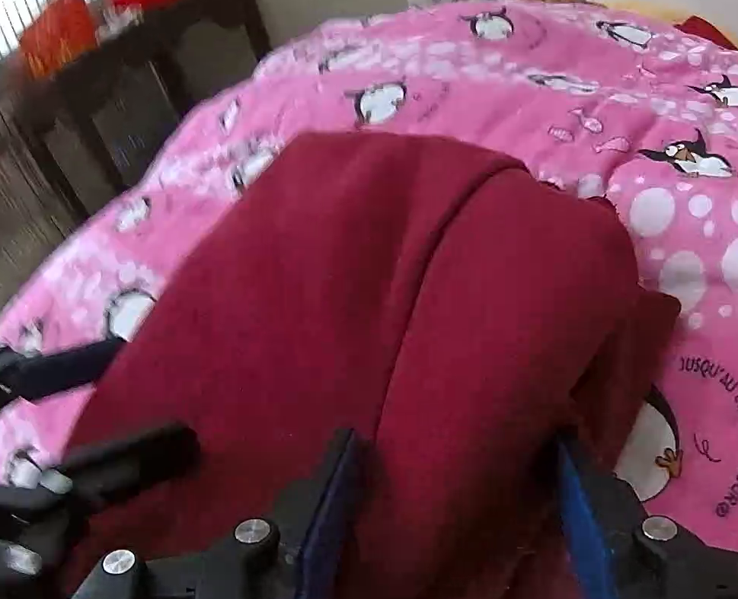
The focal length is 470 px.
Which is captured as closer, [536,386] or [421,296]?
[536,386]

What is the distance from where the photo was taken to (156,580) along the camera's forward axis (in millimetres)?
67

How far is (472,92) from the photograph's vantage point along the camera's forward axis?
0.817ft

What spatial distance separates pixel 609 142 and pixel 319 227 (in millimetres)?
144

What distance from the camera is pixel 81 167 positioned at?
1857 millimetres

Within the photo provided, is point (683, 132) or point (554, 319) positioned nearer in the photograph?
point (554, 319)

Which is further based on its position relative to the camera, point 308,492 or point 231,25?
point 231,25

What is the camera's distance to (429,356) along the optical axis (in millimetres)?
120

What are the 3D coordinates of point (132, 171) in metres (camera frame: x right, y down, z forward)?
(-1.248, -0.663, 2.170)

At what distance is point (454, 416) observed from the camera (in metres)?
0.106

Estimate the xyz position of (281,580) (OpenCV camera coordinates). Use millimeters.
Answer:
(-16, 46, 68)

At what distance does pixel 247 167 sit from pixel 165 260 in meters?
0.095

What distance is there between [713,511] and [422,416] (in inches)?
3.48

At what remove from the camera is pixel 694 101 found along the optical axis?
0.230 m

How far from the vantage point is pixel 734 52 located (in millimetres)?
265

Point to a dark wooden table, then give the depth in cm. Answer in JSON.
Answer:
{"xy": [138, 57], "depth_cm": 130.8}

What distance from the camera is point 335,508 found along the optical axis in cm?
9.1

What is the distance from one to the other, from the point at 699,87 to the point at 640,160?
15.2cm
